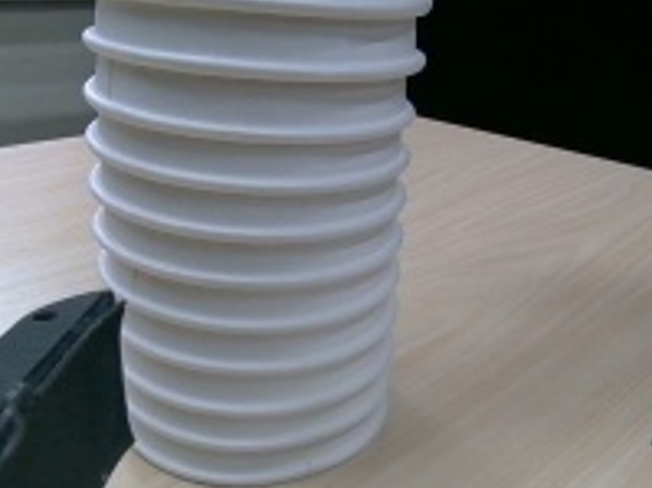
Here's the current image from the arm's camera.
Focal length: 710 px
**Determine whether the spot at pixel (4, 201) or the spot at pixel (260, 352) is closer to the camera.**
The spot at pixel (260, 352)

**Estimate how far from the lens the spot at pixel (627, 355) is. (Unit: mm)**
271 millimetres

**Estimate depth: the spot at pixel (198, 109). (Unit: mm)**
159 millimetres

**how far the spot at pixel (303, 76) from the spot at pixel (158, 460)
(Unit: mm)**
113 millimetres

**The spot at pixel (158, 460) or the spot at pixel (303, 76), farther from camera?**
The spot at pixel (158, 460)

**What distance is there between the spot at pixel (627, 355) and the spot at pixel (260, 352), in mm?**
161 millimetres

